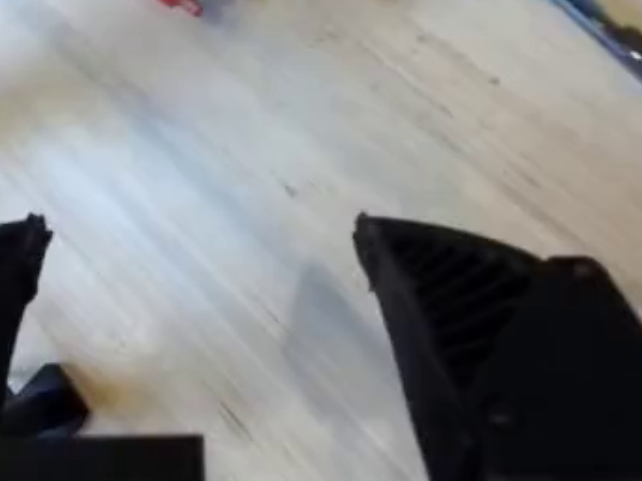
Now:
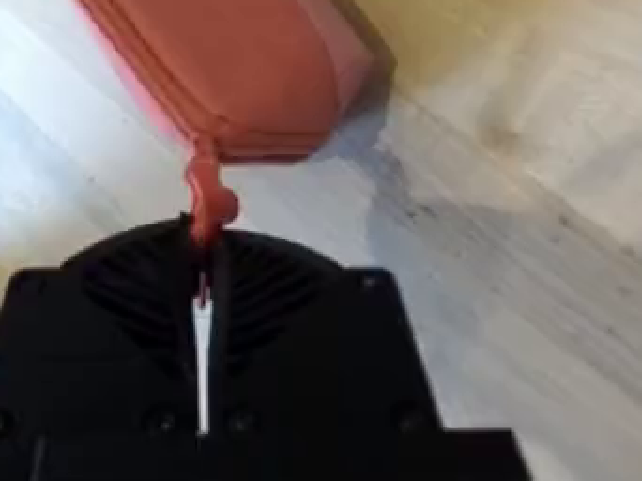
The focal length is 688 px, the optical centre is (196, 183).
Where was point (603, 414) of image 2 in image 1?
[434, 167]
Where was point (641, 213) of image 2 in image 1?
[467, 31]
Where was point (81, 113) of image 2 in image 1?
out of view
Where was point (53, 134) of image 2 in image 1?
out of view
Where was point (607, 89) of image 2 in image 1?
out of view
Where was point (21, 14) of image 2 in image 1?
out of view
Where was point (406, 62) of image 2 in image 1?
out of view
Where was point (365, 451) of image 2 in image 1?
on the gripper
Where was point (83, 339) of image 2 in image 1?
on the gripper
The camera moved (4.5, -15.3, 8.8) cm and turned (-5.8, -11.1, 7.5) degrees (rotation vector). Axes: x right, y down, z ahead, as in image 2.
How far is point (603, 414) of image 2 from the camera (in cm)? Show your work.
In image 1: (434, 167)
Lens distortion: small
With the camera's turn undone = (434, 167) rotated by (5.8, 11.1, -7.5) degrees = (590, 48)
Shift in y = 48 - 414 = -366 px
Pixels from centre = 48 - 183 = -135 px
Depth = (focal length × move down - pixels from centre × move ahead) / shift = (688 × (-15.3) - (-135) × 8.8) / (-366) = (-10526.4 - (-1188)) / (-366) = -9338.4 / (-366) = 25.5 cm
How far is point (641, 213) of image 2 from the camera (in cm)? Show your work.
In image 1: (467, 31)
Lens distortion: small
With the camera's turn undone = (467, 31) rotated by (5.8, 11.1, -7.5) degrees = (617, -113)
Shift in y = -113 - 213 = -326 px
Pixels from centre = -113 - 183 = -296 px
Depth = (focal length × move down - pixels from centre × move ahead) / shift = (688 × (-15.3) - (-296) × 8.8) / (-326) = (-10526.4 - (-2604.8)) / (-326) = -7921.6 / (-326) = 24.3 cm
